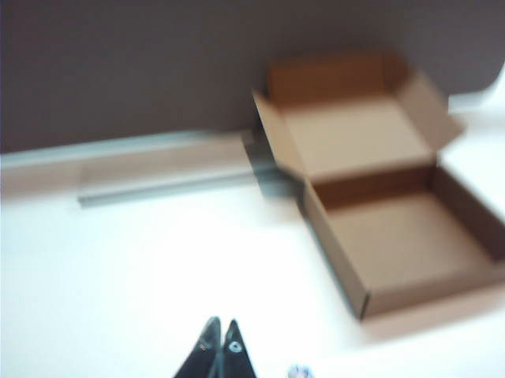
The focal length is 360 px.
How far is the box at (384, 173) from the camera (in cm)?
55.1
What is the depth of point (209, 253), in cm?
47.9
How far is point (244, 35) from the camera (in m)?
0.57
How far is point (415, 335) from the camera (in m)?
0.39
